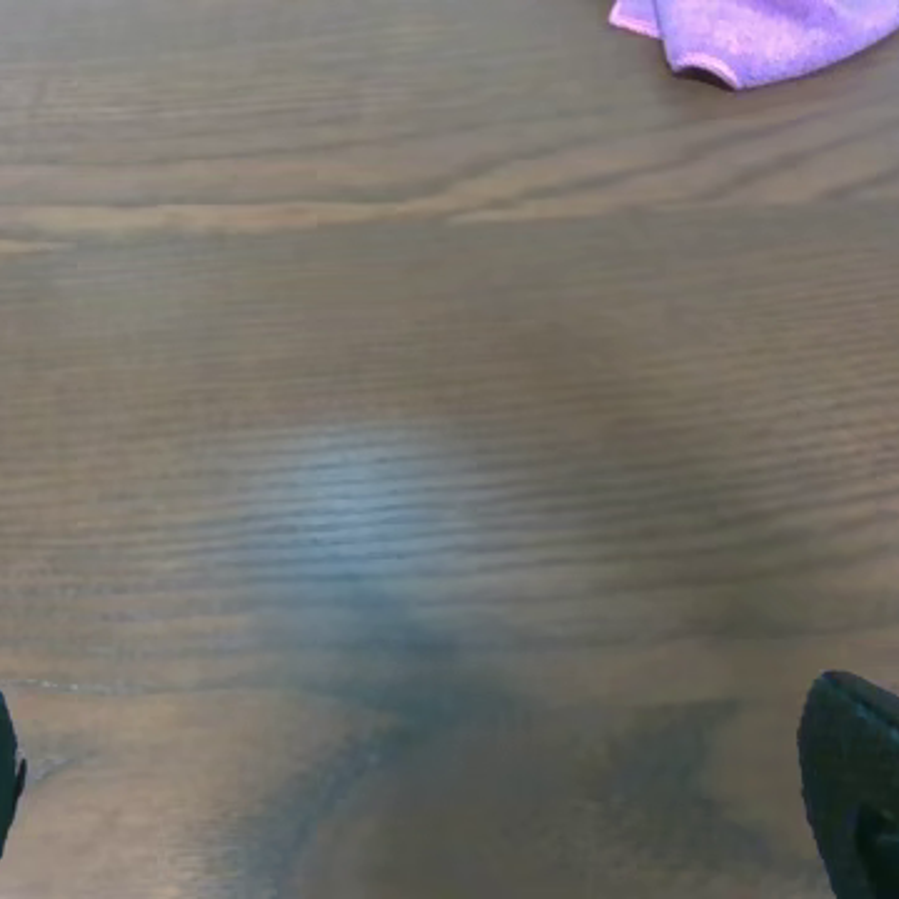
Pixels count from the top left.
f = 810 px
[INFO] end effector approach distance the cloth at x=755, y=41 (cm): 31.3
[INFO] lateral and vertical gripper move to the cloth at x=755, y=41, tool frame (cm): right: 15.4, up: 8.6
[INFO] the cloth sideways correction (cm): right: 15.4
